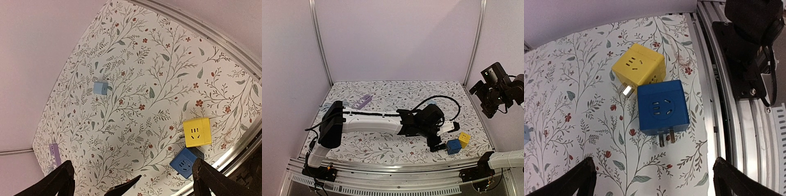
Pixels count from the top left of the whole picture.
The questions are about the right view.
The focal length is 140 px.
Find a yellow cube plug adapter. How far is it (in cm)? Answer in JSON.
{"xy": [639, 70], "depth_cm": 18.9}
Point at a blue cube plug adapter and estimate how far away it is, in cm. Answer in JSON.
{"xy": [662, 107], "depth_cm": 16.3}
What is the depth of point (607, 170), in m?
0.196
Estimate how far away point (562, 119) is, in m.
0.242
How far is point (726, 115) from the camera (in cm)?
22.0
